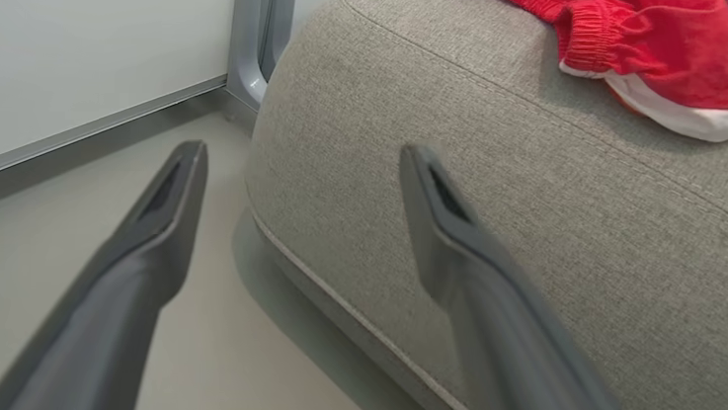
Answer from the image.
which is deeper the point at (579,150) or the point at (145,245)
the point at (579,150)
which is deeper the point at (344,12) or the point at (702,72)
the point at (344,12)
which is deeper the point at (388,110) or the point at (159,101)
the point at (159,101)
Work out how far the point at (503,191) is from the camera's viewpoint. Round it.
~0.29 m
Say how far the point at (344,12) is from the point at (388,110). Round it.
~0.09 m
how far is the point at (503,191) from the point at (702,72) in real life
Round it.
~0.11 m
